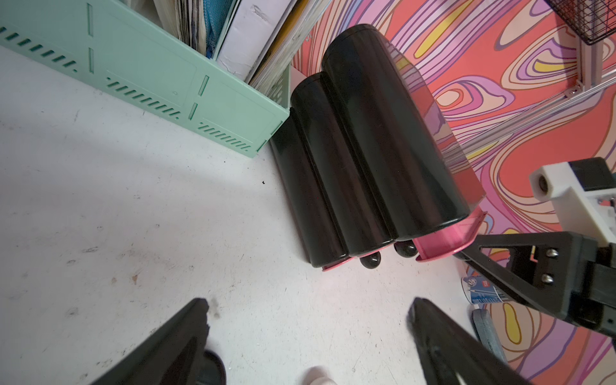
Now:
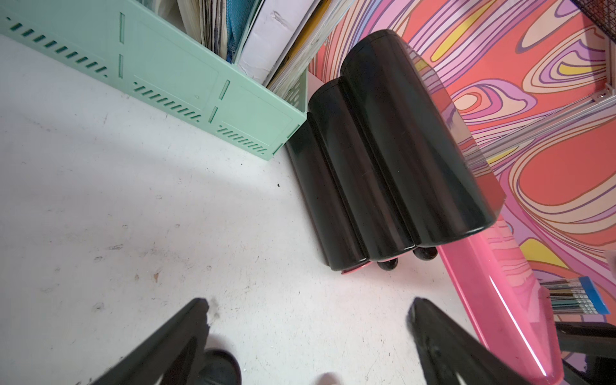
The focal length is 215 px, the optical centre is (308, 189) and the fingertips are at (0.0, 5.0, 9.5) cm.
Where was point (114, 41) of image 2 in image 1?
[82, 34]
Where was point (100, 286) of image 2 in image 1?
[74, 290]
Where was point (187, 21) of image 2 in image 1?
[162, 14]
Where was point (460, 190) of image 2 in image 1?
[434, 184]
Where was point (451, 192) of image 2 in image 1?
[427, 186]
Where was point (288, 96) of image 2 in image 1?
[272, 92]
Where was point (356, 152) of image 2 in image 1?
[338, 148]
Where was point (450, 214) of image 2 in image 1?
[426, 207]
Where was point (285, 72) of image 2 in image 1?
[268, 68]
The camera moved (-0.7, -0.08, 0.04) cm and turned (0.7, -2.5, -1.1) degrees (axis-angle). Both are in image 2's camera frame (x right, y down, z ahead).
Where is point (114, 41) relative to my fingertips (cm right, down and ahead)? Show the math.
In image 1: (82, 34)
Lens distortion: small
Corrected for the turn = (82, 34) rotated by (-0.7, 2.5, 1.1) degrees = (105, 40)
Disparity in x = 105 − 114 = -9 px, too small to triangulate
Estimated depth ≈ 17.6 cm
Right of the camera ≈ -15.9 cm
Down from the camera ≈ -11.4 cm
From the fingertips = (right, down, depth) − fingertips = (-15.9, -11.4, 17.6) − (0.0, 5.0, 9.5) = (-15.9, -16.4, 8.1) cm
Is that point where the fingertips would close? no
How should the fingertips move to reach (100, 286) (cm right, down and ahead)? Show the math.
In image 1: (74, 290)
Lens distortion: small
Corrected for the turn = (74, 290) rotated by (-0.7, 2.5, 1.1) degrees = (91, 284)
Disparity in x = 91 − 100 = -9 px, too small to triangulate
Estimated depth ≈ 15.2 cm
Right of the camera ≈ -14.7 cm
Down from the camera ≈ 6.4 cm
From the fingertips = (right, down, depth) − fingertips = (-14.7, 6.4, 15.2) − (0.0, 5.0, 9.5) = (-14.7, 1.4, 5.7) cm
Is that point where the fingertips would close? no
